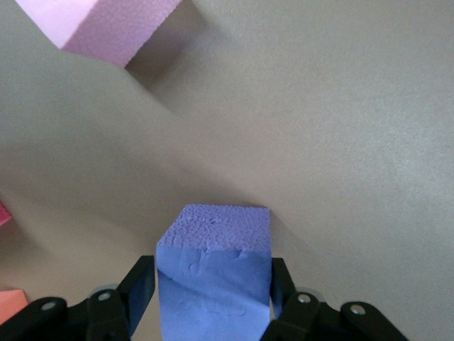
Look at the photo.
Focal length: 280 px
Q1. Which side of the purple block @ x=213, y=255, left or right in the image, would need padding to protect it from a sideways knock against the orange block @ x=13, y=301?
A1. Left.

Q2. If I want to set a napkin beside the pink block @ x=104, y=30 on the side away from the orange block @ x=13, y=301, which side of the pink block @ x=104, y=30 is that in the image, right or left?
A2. Right.

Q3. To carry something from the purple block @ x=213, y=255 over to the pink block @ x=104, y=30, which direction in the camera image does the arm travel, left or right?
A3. Left.

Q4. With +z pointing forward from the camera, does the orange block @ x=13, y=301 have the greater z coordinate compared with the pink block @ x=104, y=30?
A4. Yes.

